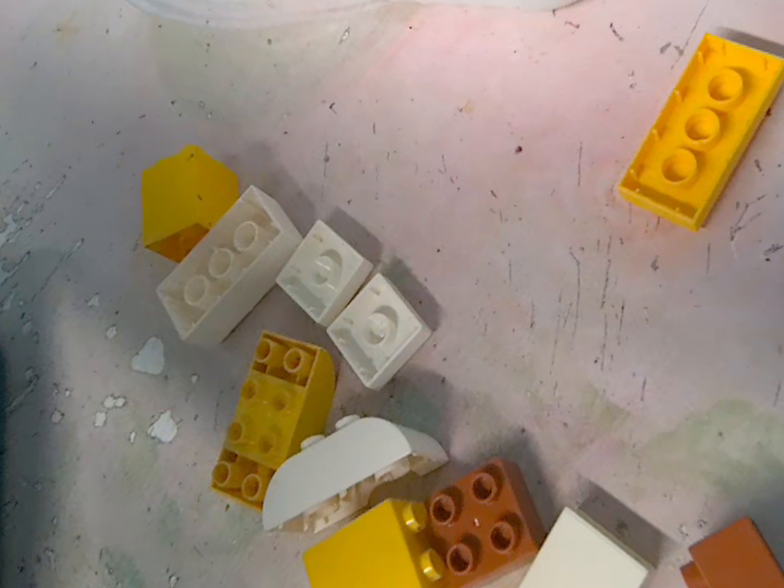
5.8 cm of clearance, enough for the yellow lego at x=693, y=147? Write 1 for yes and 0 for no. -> 1
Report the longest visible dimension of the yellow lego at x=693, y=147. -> around 6.7 cm
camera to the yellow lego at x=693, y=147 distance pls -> around 26.9 cm
